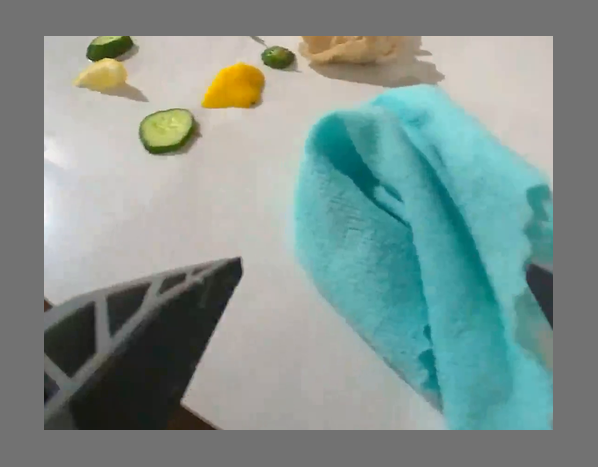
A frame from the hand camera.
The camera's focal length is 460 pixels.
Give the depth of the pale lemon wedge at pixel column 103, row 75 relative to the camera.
About 25.8cm

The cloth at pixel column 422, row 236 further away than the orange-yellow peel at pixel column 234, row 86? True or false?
False

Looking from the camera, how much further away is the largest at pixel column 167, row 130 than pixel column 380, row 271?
About 7.2cm

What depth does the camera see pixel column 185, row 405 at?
About 16.0cm

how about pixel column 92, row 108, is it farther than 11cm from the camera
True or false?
True

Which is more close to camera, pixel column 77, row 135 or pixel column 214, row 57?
Pixel column 77, row 135

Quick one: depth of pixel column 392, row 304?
About 15.9cm

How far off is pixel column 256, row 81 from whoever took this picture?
About 25.4cm

